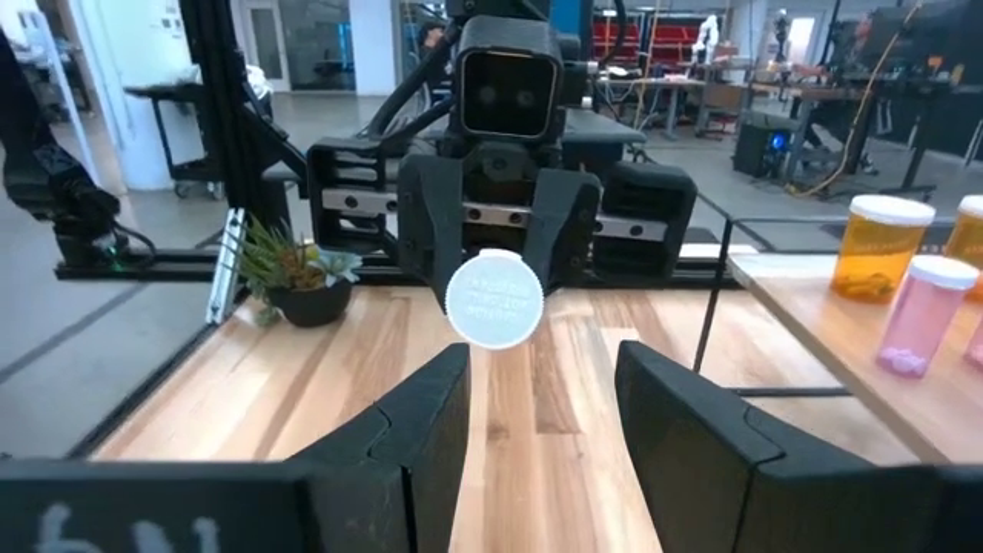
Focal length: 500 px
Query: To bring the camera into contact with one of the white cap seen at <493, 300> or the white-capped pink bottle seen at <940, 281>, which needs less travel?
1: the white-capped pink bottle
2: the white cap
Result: 2
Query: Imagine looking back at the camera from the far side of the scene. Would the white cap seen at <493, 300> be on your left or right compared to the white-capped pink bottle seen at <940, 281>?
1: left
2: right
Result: 2
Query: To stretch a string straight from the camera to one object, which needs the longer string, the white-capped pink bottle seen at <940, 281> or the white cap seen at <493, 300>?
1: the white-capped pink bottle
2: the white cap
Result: 1
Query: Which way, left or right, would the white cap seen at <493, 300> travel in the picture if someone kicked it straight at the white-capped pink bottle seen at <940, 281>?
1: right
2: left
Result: 1
